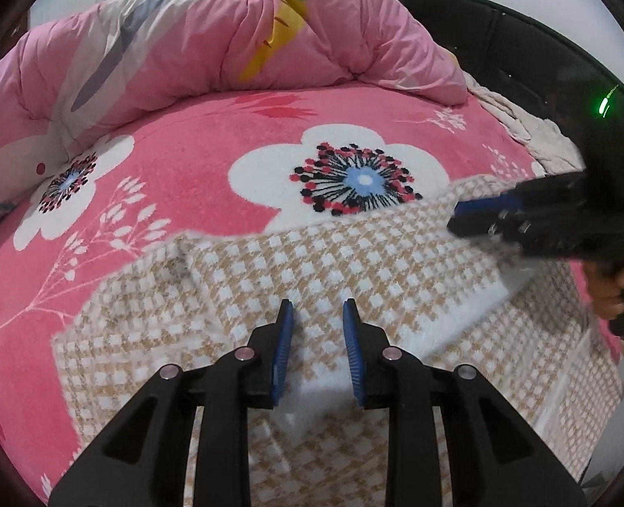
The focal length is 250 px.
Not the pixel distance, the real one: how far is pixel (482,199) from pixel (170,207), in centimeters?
They're about 26.8 cm apart.
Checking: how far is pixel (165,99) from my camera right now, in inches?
11.7 in from the camera.
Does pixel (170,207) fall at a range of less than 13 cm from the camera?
no
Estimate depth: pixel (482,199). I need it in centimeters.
Its depth is about 16.2 cm.
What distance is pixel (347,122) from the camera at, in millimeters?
Somewhere near 311 mm.
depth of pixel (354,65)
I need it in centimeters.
It's about 40.2 cm away.
